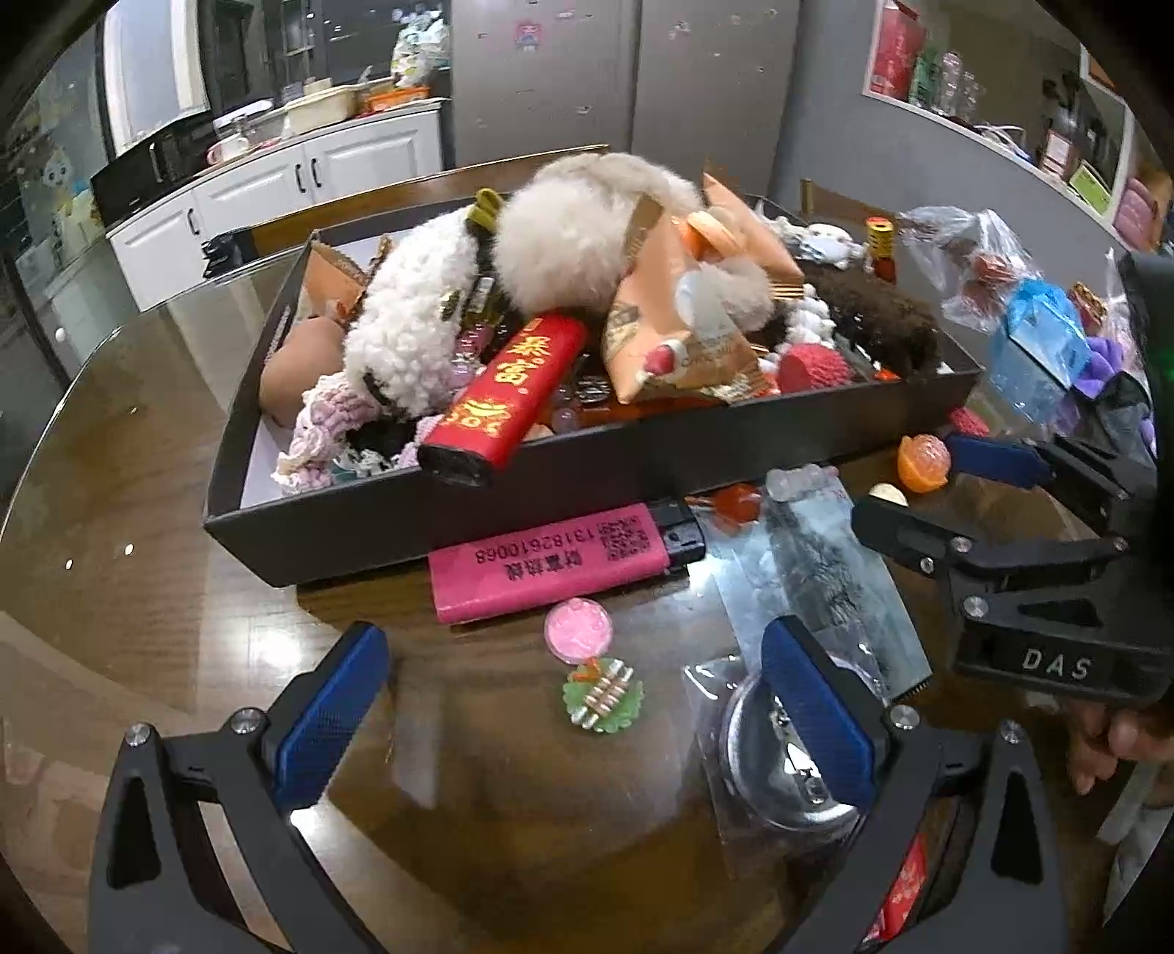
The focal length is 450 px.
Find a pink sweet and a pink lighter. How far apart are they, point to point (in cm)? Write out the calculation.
Pink sweet: at (577, 627), depth ≈ 11.8 cm
Pink lighter: at (547, 561), depth ≈ 12.3 cm
Difference in the image plane ≈ 1.9 cm
Depth difference = 12.3 - 11.8 = 0.5 cm
Total distance = √(difference in the image plane² + depth difference²) = √(1.9² + 0.5²) = 2.0 cm
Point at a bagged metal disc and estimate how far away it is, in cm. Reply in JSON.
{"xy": [778, 763], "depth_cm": 9.4}
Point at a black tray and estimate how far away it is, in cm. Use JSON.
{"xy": [411, 518], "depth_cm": 11.1}
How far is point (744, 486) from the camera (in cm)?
13.7
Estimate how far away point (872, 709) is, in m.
0.07
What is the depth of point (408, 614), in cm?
12.4
